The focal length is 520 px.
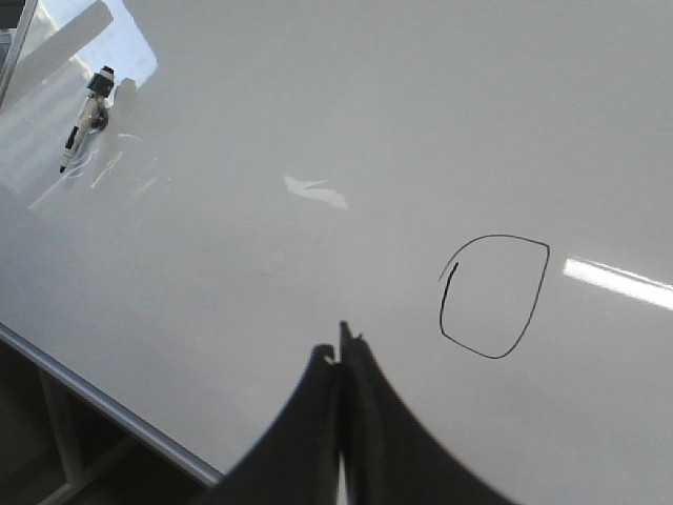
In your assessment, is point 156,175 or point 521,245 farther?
point 156,175

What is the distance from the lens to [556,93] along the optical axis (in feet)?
1.365

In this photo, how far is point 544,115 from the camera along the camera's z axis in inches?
16.44

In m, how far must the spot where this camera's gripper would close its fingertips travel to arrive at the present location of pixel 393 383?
0.334

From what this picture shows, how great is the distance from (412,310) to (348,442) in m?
0.355

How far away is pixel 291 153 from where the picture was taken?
0.518 meters

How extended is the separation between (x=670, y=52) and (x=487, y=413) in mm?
302

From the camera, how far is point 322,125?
50.7 centimetres

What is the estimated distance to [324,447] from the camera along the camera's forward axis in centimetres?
7.5

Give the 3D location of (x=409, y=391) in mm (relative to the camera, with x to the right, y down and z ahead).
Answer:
(63, 125, 428)

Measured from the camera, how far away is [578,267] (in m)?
0.388

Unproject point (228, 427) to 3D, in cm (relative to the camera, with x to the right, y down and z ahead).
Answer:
(-10.1, 18.1, 50.4)

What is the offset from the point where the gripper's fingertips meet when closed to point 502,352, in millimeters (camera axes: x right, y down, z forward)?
(127, 55, 285)

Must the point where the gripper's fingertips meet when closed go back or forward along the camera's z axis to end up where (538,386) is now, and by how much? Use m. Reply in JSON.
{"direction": "forward", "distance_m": 0.270}

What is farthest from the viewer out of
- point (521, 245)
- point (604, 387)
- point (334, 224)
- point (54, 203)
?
point (54, 203)

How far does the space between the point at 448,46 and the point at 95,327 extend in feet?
1.585

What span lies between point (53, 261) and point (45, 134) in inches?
6.80

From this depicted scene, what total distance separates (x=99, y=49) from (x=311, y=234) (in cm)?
40.2

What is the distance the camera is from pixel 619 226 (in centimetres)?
38.1

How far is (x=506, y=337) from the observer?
0.402 m

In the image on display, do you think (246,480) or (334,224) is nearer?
(246,480)

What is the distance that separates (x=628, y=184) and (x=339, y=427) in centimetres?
36.8

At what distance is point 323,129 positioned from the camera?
50.6 cm

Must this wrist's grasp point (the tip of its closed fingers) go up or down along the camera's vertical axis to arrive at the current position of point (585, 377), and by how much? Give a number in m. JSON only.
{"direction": "down", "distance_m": 0.066}

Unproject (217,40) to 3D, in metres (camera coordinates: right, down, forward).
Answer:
(-0.129, -0.223, 0.582)

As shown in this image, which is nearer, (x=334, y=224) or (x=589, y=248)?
(x=589, y=248)

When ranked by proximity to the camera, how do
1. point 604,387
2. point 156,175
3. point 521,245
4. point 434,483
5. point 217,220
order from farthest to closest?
point 156,175 → point 217,220 → point 521,245 → point 604,387 → point 434,483
